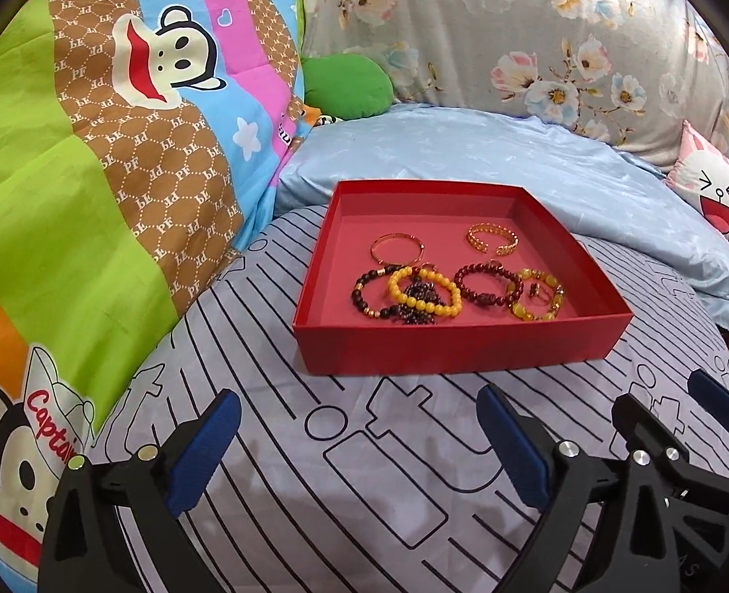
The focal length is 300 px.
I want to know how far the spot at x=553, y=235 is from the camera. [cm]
26.8 centimeters
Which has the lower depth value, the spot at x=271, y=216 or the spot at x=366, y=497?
the spot at x=366, y=497
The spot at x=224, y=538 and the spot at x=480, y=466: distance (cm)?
15.0 centimeters
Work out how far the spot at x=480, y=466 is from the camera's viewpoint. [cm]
14.1 centimeters
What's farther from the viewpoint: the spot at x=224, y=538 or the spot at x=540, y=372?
the spot at x=540, y=372
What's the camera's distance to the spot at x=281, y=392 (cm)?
18.6 centimeters
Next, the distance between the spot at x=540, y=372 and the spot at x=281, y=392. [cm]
18.3 centimeters
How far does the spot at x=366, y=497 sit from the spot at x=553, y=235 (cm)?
29.6 centimeters
